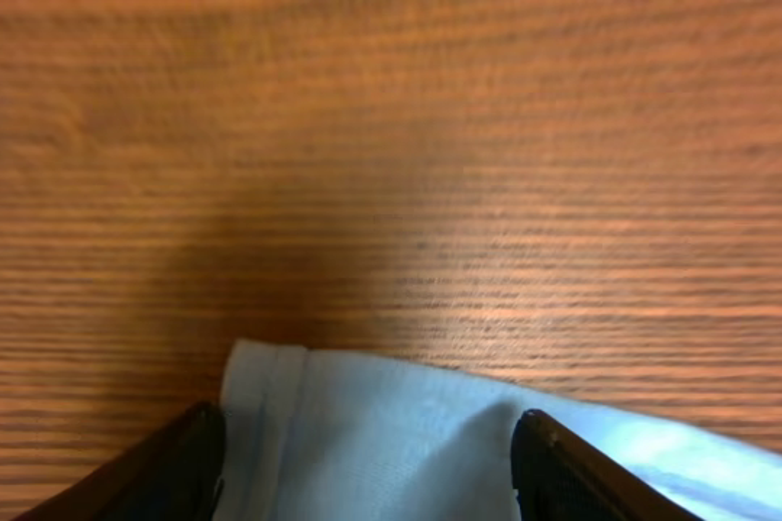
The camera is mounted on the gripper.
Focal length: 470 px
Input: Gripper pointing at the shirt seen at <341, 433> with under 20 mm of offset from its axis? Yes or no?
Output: yes
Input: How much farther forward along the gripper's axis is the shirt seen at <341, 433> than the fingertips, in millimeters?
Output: Depth-wise, along the approach, the shirt seen at <341, 433> lies in front of the fingers by 5 mm.
